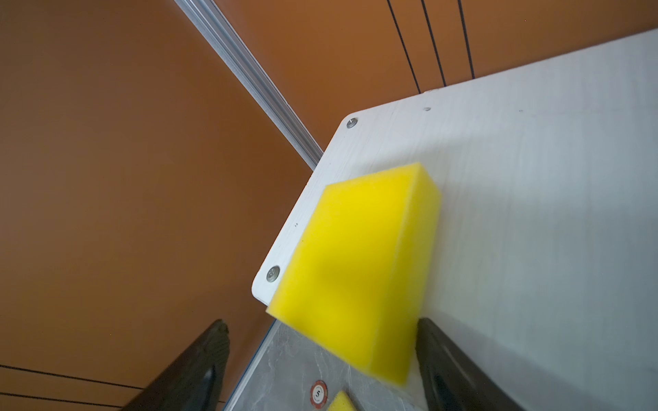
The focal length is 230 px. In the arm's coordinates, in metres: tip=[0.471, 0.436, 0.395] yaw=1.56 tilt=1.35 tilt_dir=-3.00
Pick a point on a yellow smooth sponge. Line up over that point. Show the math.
Yellow smooth sponge: pixel (348, 296)
Spot straight below the gripper: (326, 335)
Error right in the image: about 0.012 m
Error up in the image: about 0.013 m
Image right, in the arm's axes = (cos(yaw), sin(yaw)) = (cos(1.56), sin(1.56)) = (0.011, 1.000)
Image up, in the arm's axes = (-sin(yaw), cos(yaw)) = (-1.000, 0.011)
Move = error right * image right + error up * image up = 0.012 * (0.011, 1.000) + 0.013 * (-1.000, 0.011) = (-0.013, 0.012) m
New position = tip + move = (0.471, 0.436) + (-0.013, 0.012) = (0.458, 0.448) m
Length of the move = sqrt((-0.013)^2 + 0.012^2) = 0.018 m
Lined up before moving (within 0.02 m)? 0.018 < 0.02, so yes
